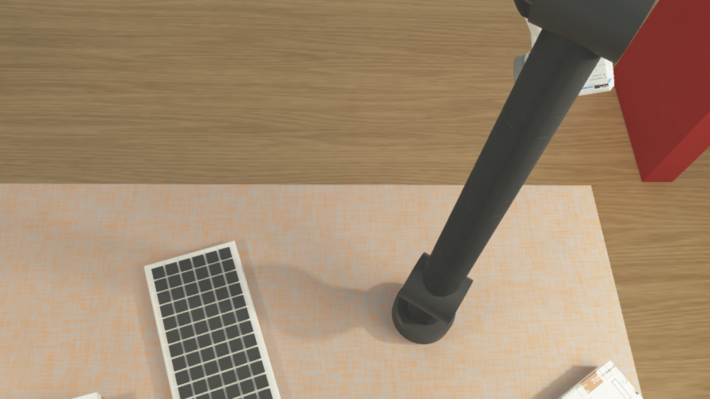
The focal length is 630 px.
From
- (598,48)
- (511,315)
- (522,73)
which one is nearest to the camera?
(598,48)

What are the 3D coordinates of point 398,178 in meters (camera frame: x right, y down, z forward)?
(0.132, -0.063, 1.894)

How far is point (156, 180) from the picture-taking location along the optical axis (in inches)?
72.15

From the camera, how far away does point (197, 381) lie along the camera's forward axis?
812 mm

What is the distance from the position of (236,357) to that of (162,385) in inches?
4.03

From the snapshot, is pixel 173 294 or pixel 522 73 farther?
pixel 173 294

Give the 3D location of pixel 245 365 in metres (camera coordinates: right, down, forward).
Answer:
(-0.144, 0.218, 0.825)

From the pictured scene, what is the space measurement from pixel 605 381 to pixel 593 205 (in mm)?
290

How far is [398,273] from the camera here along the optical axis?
92.0 centimetres

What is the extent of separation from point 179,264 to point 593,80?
24.44 inches

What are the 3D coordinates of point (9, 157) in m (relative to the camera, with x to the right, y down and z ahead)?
(-1.005, -0.123, 1.833)

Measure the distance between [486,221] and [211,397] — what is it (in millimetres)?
427

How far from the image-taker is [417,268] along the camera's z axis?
770mm

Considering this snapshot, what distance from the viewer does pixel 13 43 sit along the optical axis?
2.027m

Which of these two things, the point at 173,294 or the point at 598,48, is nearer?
the point at 598,48

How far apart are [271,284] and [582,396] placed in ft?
1.452

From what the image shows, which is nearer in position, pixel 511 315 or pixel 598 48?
pixel 598 48

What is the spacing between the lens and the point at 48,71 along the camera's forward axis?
6.515 ft

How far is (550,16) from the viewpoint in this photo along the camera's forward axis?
1.456 feet

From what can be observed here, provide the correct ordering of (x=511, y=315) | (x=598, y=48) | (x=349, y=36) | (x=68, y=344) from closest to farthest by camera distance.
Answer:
(x=598, y=48) → (x=68, y=344) → (x=511, y=315) → (x=349, y=36)

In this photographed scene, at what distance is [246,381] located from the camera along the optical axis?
816 millimetres

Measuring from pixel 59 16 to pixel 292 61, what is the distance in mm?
795

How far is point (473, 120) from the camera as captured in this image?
201.5 centimetres
